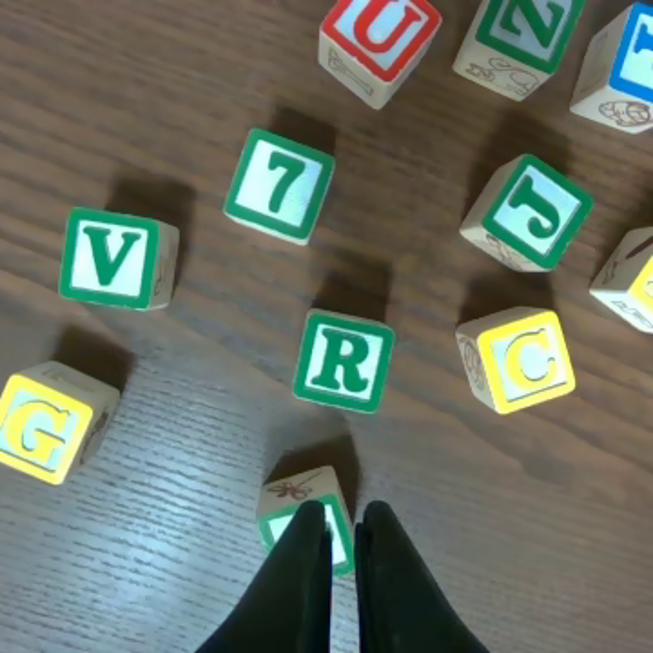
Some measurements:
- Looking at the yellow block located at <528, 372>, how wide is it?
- approx. 3.0 cm
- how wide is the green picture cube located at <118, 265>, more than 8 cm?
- no
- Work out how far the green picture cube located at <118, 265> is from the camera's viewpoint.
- approx. 19.2 cm
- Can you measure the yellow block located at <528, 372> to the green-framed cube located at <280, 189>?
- approx. 10.4 cm
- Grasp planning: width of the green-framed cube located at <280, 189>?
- approx. 2.9 cm
